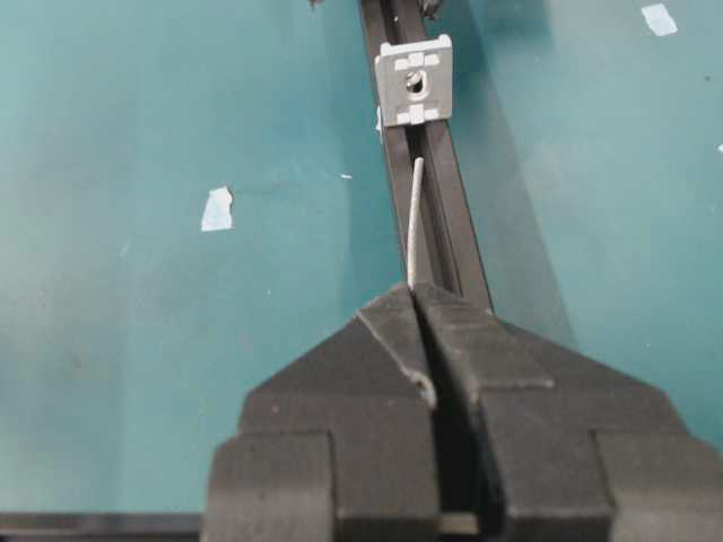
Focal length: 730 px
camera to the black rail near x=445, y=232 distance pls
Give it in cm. 19.9 centimeters or so.
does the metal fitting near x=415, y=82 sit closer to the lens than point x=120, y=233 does yep
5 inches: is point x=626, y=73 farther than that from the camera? yep
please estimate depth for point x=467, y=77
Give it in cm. Approximately 28.5 centimeters.
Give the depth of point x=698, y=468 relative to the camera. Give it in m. Approximately 0.074 meters.
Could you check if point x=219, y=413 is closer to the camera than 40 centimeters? yep
